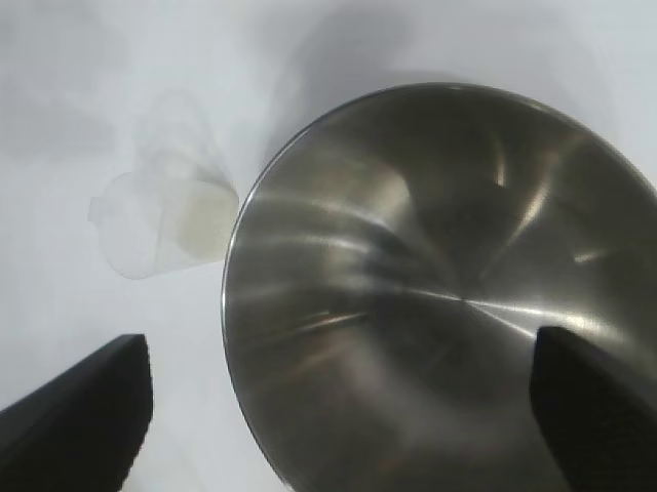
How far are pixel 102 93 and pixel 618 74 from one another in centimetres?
35.6

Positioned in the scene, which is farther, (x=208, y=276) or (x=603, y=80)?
(x=208, y=276)

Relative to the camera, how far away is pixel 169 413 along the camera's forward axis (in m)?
0.363

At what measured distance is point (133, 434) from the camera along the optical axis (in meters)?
0.113

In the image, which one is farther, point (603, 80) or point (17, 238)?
point (17, 238)

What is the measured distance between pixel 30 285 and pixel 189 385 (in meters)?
0.160

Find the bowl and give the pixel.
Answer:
[442,297]

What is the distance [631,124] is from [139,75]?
330mm

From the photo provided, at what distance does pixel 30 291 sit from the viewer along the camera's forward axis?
0.410m

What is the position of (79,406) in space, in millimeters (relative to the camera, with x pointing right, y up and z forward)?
(-43, -30, 91)

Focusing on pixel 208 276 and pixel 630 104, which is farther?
pixel 208 276

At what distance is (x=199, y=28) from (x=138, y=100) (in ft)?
0.234

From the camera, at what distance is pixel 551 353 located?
0.369 ft

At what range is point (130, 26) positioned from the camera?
1.328 feet

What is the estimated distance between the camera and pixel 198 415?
1.157 ft

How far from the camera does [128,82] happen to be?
1.315ft

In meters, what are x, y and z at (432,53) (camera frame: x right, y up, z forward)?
(0.061, 0.110, 0.323)

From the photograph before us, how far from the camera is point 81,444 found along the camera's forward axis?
0.092 metres
